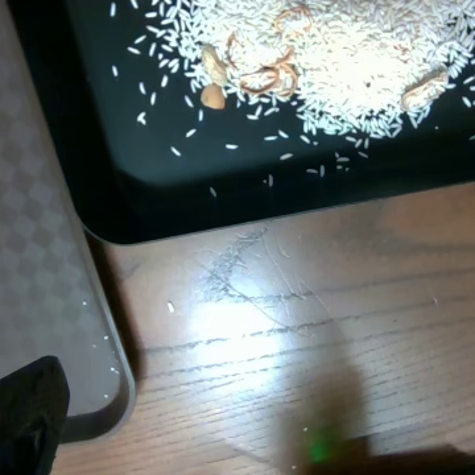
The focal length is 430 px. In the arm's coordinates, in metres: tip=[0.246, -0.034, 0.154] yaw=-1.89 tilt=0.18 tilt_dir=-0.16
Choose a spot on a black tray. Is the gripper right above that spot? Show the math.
Black tray: pixel (136, 185)
Where the gripper would land: (279, 224)
Gap right in the picture ≈ -0.085 m
Gap up in the picture ≈ 0.024 m
Picture right, in the arm's axes = (cos(yaw), sin(yaw)) = (cos(-1.89), sin(-1.89)) = (-0.314, -0.949)
Picture up, in the arm's axes = (-sin(yaw), cos(yaw)) = (0.949, -0.314)
Move = gap right × picture right + gap up × picture up = -0.085 × (-0.314, -0.949) + 0.024 × (0.949, -0.314) = (0.049, 0.073) m
Target = tip + move = (0.246, -0.034) + (0.049, 0.073) = (0.295, 0.039) m
Length of the move = √(0.049² + 0.073²) = 0.088 m
Lined up (within 0.02 m)? 0.088 ≥ 0.02, so no
